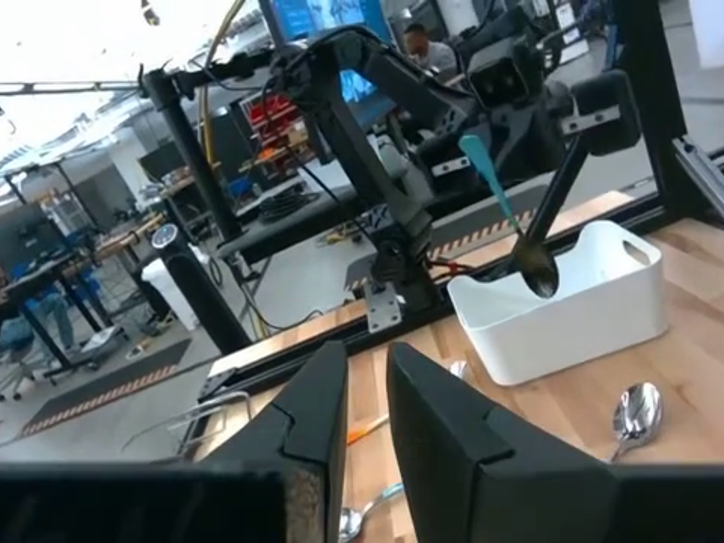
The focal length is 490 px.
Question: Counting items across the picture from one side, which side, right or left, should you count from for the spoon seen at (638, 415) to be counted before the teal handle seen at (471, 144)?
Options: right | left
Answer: right

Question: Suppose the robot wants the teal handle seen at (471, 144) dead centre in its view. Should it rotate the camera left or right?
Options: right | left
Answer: right

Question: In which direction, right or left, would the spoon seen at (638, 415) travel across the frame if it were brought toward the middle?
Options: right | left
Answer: left

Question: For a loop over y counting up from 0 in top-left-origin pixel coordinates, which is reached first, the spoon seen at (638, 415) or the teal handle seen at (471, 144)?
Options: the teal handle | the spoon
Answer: the teal handle

